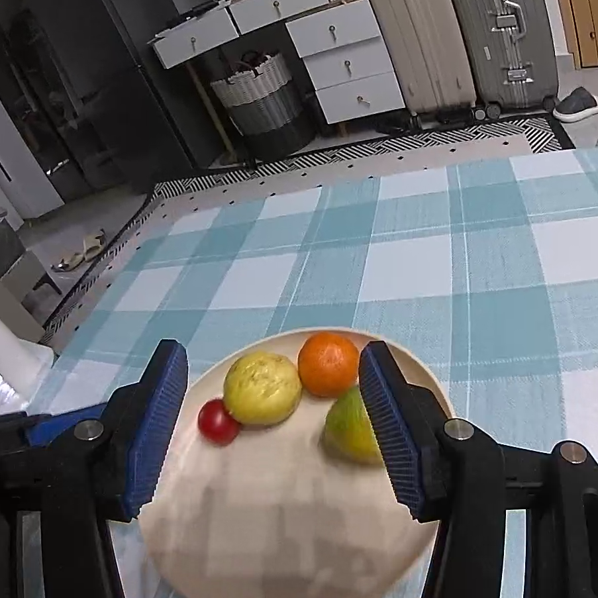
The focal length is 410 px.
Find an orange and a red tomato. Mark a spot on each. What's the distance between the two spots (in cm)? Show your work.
Orange: pixel (328, 360), depth ~ 24.2 cm
Red tomato: pixel (218, 426), depth ~ 24.8 cm
Offset in the image plane ~ 8.4 cm
Depth offset = 24.8 - 24.2 = 0.6 cm
Distance = sqrt(offset in the image plane**2 + depth offset**2) = sqrt(8.4**2 + 0.6**2) = 8.4 cm
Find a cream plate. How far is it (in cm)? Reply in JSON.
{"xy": [266, 530], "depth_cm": 19.6}
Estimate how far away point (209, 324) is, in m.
0.37
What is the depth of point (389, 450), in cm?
8.9
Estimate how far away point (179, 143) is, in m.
1.96
